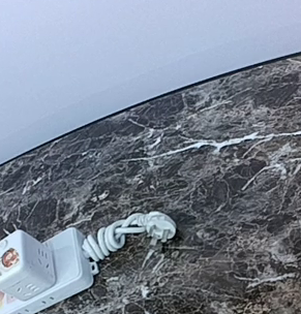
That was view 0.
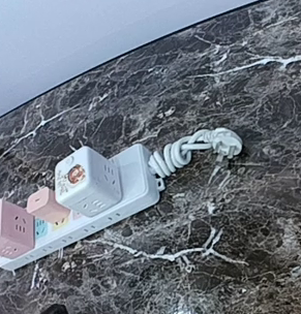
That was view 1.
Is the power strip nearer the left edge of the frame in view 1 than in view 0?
no
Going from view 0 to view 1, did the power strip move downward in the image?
no
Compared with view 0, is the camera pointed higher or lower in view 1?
lower
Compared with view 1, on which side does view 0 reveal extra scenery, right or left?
right
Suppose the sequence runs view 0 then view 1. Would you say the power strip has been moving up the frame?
yes
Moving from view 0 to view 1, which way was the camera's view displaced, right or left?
left
